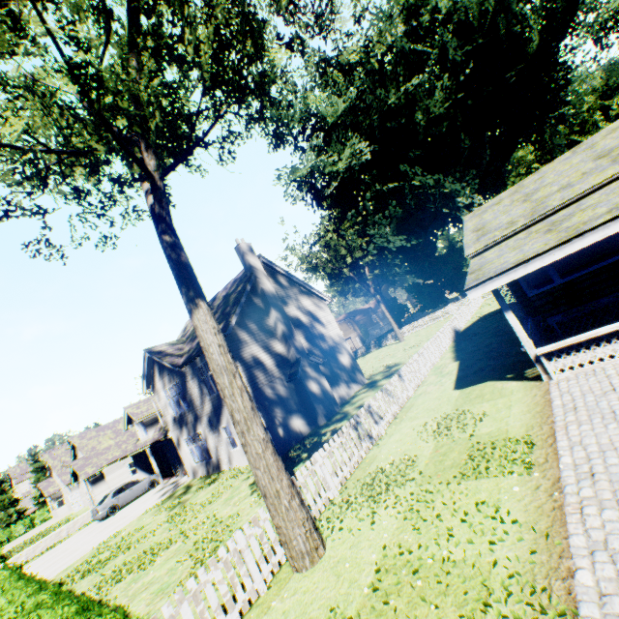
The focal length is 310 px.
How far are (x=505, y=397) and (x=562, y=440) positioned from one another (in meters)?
3.29

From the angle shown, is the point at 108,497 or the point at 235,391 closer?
the point at 235,391

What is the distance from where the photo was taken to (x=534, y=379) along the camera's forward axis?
31.6 ft

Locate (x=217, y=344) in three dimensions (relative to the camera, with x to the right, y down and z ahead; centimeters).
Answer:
(-219, 84, 734)

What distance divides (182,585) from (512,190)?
68.6 feet

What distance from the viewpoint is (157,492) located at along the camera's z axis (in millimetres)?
23078

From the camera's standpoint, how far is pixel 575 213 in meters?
9.40

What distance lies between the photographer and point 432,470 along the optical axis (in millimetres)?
7602

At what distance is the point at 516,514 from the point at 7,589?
14023 millimetres

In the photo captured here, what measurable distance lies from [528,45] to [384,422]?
1666 inches

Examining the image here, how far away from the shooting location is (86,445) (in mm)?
34375

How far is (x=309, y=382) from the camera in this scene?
60.6ft

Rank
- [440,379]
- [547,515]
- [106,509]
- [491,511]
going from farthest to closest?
[106,509] > [440,379] > [491,511] > [547,515]

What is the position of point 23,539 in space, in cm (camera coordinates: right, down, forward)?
(-3518, 2827, 3809)

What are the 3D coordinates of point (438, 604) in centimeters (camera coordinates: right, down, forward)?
(181, 412, 433)

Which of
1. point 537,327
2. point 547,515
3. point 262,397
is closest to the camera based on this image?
point 547,515

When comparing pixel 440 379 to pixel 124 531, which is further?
pixel 124 531

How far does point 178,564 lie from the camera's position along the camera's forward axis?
968 centimetres

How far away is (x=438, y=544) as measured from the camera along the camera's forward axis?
17.4 feet

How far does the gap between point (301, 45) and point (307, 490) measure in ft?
47.3

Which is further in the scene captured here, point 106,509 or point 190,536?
point 106,509

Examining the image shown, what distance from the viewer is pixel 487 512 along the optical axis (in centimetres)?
547

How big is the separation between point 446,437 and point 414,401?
4729 millimetres
